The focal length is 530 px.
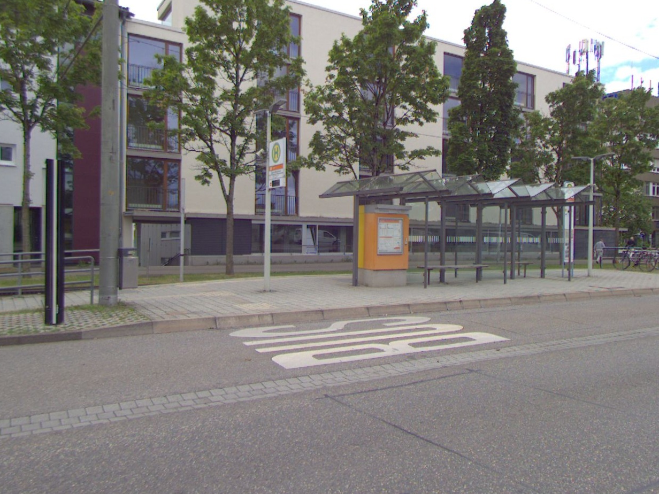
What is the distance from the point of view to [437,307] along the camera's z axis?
35.5ft

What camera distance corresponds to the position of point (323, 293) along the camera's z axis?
437 inches

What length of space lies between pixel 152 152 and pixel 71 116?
7784 mm

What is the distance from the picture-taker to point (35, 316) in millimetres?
7920

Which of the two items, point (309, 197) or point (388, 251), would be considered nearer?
point (388, 251)

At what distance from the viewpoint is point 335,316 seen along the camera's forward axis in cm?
928

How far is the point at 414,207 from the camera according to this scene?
3286 centimetres

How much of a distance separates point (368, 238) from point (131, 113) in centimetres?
1832

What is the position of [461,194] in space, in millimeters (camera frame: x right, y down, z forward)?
(3513, -1354, 14060)

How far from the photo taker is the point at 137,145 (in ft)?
79.0

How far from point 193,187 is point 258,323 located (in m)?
18.3

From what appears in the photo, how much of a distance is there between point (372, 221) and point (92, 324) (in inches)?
288

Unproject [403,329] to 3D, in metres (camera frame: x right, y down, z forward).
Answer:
(1.17, 1.25, 8.40)

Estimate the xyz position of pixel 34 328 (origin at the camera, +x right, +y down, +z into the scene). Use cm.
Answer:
(-404, 107, 716)

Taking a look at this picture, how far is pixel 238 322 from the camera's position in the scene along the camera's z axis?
857cm

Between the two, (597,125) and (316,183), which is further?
(597,125)

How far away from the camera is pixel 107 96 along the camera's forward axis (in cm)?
923

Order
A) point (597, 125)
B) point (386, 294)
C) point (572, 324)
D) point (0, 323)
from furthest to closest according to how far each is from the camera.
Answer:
point (597, 125), point (386, 294), point (572, 324), point (0, 323)

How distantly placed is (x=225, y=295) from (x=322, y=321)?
8.63ft

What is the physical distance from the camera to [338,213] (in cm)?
2995

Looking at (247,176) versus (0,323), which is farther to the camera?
(247,176)

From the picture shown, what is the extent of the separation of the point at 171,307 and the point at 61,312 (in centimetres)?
171

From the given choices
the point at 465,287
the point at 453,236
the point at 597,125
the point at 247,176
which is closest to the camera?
the point at 465,287
